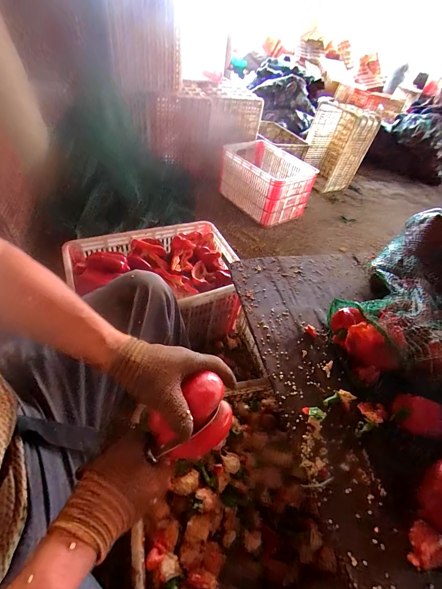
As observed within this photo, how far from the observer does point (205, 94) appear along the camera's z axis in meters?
1.47

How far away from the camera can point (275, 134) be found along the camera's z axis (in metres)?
1.81

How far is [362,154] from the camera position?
1.75m

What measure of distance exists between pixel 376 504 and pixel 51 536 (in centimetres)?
45.4

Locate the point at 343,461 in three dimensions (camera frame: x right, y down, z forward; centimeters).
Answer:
(21.1, 28.8, 45.7)

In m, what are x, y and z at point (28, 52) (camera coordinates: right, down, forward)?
(-0.915, -1.155, 1.264)

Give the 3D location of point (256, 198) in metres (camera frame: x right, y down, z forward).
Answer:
(0.194, -0.520, 1.429)

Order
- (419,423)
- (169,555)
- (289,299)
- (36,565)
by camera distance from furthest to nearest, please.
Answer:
(289,299) → (419,423) → (169,555) → (36,565)

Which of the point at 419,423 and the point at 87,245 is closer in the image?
the point at 419,423

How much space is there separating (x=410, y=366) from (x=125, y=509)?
1.748ft

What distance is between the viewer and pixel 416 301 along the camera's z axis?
2.007ft

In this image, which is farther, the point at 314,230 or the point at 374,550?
the point at 314,230

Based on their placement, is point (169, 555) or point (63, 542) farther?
point (169, 555)

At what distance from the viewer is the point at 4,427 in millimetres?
263

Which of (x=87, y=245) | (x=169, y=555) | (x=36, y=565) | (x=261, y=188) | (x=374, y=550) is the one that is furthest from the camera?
(x=261, y=188)

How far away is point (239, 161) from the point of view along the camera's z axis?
1.43 meters

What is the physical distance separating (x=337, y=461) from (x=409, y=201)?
202.6cm

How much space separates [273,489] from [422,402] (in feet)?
1.08

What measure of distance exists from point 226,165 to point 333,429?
56.21 inches

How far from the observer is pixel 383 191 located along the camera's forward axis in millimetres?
2024

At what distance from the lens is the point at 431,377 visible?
19.56 inches

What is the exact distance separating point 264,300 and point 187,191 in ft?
4.38

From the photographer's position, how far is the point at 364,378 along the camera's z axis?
55.1cm
